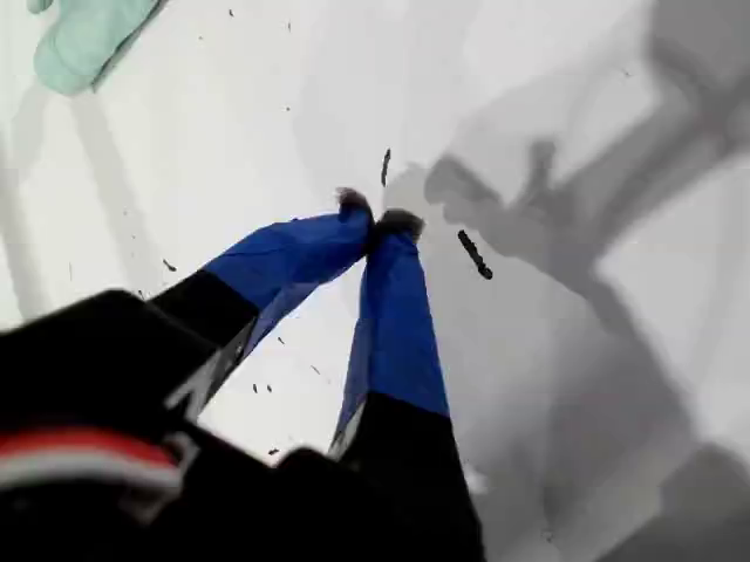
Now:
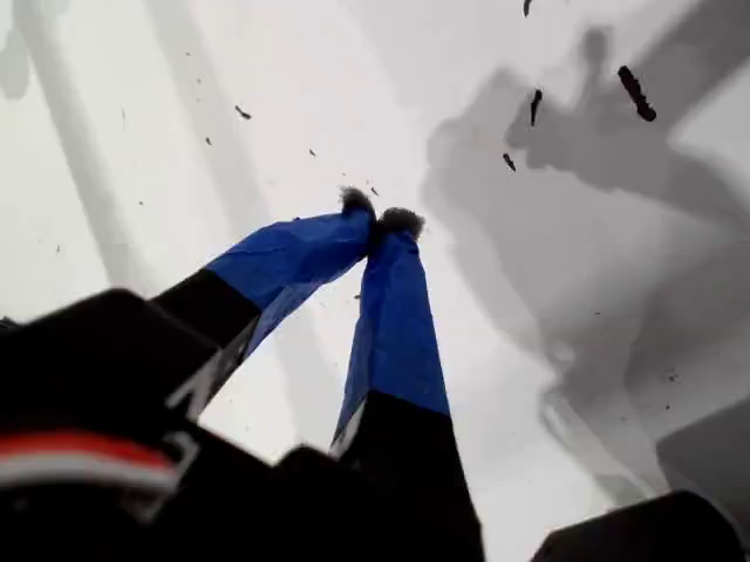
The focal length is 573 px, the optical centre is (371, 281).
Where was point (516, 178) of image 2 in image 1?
hidden
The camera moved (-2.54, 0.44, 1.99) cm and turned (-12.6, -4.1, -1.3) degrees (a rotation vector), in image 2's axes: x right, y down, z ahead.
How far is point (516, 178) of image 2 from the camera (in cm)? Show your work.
In image 1: hidden, so can't triangulate
Depth by eye ≈ 18.3 cm
